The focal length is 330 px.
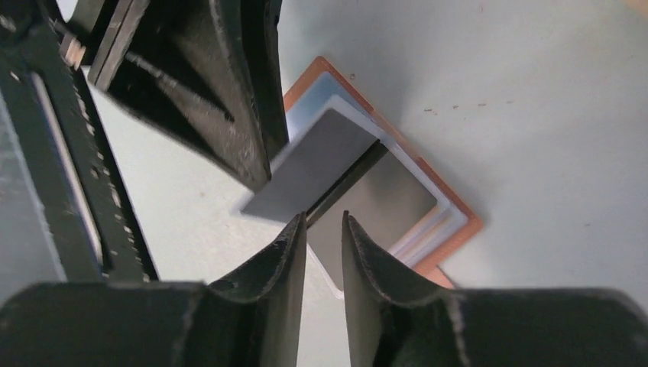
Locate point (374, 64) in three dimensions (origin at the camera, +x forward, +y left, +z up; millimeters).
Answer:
(222, -32, 80)

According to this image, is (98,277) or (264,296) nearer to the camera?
(264,296)

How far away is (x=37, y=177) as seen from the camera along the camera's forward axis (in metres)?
0.369

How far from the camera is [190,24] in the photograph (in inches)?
5.44

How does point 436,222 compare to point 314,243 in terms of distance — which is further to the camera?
point 314,243

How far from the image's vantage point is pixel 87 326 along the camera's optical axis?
1.20 inches

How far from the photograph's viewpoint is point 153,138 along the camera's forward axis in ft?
0.998

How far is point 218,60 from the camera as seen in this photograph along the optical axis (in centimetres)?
14.1

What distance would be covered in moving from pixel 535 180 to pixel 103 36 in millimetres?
229

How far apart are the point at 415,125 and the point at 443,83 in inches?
1.19

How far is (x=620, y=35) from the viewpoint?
0.565 feet

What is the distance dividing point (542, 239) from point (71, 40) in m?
0.254

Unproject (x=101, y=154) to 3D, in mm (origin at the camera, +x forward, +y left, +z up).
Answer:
(332, 230, 29)

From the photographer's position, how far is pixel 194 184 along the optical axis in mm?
289

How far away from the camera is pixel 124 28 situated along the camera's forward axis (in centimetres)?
12.8

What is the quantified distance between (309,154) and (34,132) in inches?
14.46

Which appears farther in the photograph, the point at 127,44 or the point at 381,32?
the point at 381,32

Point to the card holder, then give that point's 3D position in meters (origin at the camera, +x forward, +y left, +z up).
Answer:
(461, 222), at (0.204, -0.084, -0.024)
